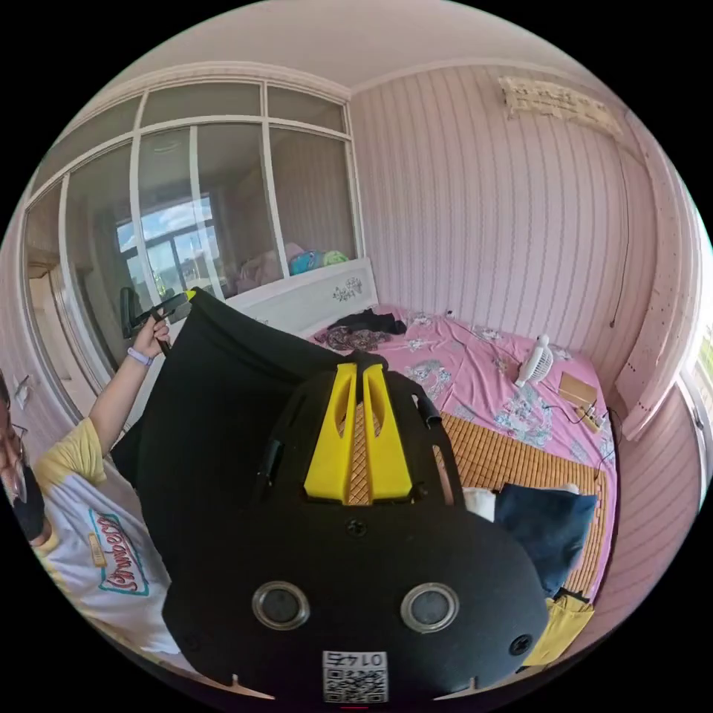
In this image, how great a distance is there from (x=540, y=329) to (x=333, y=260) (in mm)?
1885

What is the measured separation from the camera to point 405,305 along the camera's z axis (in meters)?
2.003

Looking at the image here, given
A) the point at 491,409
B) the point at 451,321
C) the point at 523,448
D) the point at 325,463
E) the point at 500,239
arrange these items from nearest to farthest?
the point at 325,463, the point at 523,448, the point at 491,409, the point at 500,239, the point at 451,321

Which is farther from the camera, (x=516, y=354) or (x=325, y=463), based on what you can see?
(x=516, y=354)

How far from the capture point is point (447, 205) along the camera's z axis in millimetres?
1288

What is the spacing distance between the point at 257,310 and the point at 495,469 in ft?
5.148

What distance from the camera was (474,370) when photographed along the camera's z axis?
3.750 feet

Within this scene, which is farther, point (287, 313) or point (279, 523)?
point (287, 313)

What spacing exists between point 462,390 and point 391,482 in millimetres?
1121

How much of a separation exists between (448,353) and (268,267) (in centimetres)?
142.1

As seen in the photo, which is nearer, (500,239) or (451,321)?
(500,239)

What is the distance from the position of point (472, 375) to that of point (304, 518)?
1.272 metres

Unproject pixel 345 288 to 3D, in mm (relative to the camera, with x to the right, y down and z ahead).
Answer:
(-97, -679, 1812)

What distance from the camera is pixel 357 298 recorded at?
1.941 m

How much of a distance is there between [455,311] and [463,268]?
0.390 meters

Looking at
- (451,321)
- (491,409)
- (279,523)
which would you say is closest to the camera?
(279,523)

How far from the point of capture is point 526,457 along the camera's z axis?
63.9 cm

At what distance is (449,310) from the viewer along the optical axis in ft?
5.750

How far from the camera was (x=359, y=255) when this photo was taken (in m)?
1.924

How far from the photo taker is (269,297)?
1.331 metres

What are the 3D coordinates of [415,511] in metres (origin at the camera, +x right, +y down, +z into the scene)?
(0.016, 0.040, 0.047)

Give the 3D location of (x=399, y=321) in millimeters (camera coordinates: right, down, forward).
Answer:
(374, -365, 1747)

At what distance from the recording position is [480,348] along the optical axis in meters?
1.321
